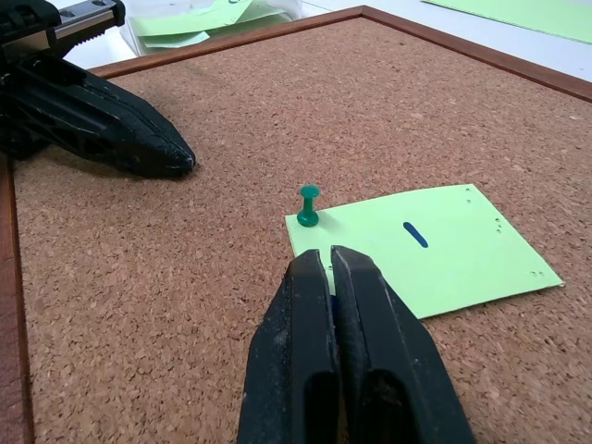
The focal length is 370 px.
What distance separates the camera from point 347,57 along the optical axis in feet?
0.774

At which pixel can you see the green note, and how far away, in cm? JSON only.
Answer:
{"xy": [427, 242], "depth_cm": 12.2}

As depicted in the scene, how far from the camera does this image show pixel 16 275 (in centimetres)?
11.8

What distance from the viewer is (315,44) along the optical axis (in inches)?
9.99

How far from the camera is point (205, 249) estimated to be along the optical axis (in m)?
0.124

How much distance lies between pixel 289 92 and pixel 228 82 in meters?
0.039

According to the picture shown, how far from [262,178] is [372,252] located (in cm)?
5.7

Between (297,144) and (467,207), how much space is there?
7.6 cm

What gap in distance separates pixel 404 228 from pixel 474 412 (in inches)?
2.33

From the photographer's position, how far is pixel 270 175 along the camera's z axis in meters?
0.151

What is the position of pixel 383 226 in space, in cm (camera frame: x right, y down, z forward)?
(3.2, 0.1, 12.8)

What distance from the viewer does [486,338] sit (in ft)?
0.321

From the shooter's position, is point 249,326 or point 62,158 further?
point 62,158

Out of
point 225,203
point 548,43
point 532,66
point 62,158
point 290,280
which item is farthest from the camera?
point 548,43

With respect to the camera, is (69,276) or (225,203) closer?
(69,276)

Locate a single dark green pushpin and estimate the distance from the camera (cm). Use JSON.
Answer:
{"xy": [307, 206], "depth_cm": 12.6}

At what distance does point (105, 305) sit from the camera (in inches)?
4.29

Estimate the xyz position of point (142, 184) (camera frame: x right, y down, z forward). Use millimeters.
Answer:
(-61, -16, 149)

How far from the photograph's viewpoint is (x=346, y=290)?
0.260 feet
